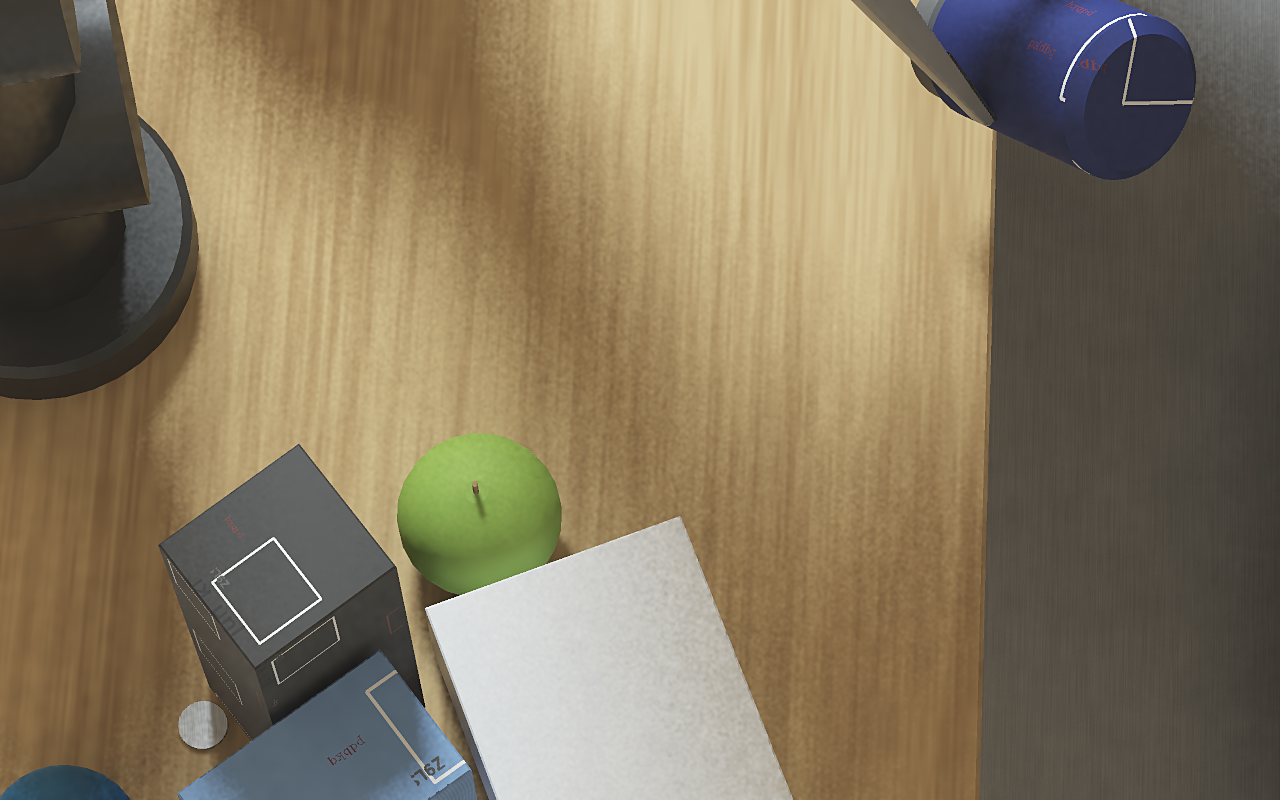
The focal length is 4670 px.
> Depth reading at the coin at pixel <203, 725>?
about 1.99 m
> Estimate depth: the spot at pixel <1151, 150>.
about 1.95 m
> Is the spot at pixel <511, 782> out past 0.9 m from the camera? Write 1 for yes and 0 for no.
1
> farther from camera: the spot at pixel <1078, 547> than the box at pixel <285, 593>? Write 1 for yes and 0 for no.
1
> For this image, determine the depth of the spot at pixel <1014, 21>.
about 1.95 m
